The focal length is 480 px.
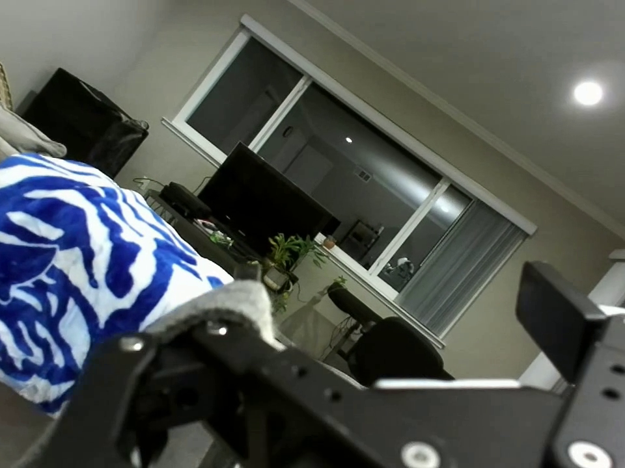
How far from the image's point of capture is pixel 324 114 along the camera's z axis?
429.3cm

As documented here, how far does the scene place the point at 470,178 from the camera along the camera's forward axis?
401.4cm

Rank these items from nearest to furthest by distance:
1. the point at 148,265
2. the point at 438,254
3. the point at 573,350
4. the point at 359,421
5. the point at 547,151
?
the point at 359,421
the point at 573,350
the point at 148,265
the point at 547,151
the point at 438,254

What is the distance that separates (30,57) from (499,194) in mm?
3710

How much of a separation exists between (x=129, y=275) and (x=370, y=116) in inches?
138.62

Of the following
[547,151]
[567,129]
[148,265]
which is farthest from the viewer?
[547,151]

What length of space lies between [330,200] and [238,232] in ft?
3.038

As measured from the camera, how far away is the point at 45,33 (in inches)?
131.39

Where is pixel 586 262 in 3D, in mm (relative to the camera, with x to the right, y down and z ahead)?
(2148, 222, 3780)

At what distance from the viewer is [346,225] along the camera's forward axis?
422.7 cm

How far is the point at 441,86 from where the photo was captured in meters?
3.838

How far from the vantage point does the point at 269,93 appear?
4303 mm

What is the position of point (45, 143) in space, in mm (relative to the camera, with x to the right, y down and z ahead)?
(-638, -218, 1135)

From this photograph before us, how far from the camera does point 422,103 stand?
4121mm

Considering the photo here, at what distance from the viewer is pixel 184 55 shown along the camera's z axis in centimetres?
428.4

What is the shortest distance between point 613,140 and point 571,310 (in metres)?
3.337

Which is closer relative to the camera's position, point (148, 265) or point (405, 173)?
point (148, 265)

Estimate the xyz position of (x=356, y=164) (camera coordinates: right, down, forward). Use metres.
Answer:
(0.389, -0.622, 4.247)

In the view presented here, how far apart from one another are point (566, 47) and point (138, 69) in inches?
134.98

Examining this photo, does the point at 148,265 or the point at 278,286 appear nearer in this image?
the point at 148,265

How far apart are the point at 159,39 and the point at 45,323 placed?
4.002m

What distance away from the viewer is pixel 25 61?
335.1 cm

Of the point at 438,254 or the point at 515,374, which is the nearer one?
the point at 515,374
